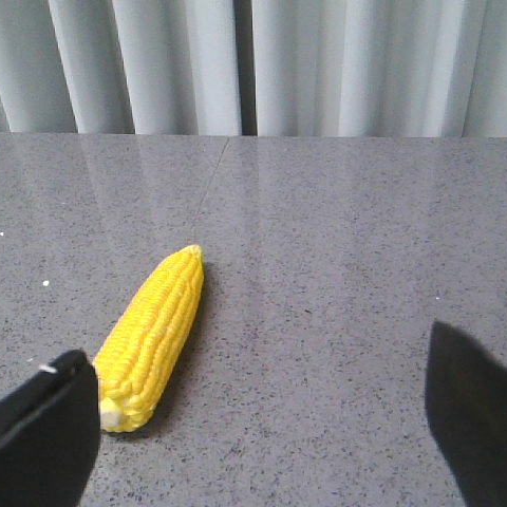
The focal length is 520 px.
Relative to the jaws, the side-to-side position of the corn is 7.0 centimeters to the left.
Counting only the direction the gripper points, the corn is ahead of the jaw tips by 19.2 centimeters.
